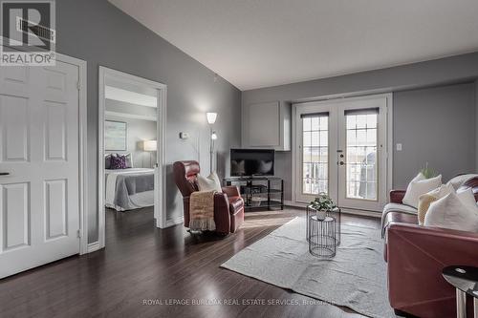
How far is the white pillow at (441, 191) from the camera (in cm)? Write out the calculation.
Edge pixels: (429, 195), (452, 184)
Actual size ≈ 23.4 cm
Size in the image = √((452 - 429)² + (195 - 184)²) = 25 px
Focal length ≈ 250 px
Depth = focal length · actual size / size in the image = 250 · 23.4 / 25 = 234.0 cm
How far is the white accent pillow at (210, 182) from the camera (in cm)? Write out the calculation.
Edge pixels: (196, 182), (220, 182)
Actual size ≈ 33.7 cm
Size in the image = 220 - 196 = 24 px
Depth = focal length · actual size / size in the image = 250 · 33.7 / 24 = 351.0 cm
